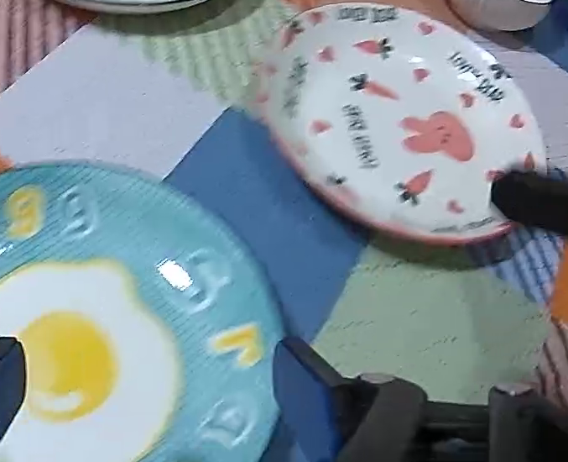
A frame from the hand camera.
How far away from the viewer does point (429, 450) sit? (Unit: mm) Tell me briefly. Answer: In camera coordinates, point (429, 450) has a depth of 97 mm.
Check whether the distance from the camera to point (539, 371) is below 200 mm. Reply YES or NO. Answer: NO
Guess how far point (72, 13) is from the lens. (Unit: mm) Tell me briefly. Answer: The scene depth at point (72, 13) is 408 mm.
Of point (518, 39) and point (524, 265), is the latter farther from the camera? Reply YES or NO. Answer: NO
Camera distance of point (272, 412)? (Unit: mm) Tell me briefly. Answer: Point (272, 412) appears at a camera distance of 262 mm.
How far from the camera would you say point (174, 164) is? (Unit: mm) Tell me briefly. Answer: The range from the camera to point (174, 164) is 357 mm.
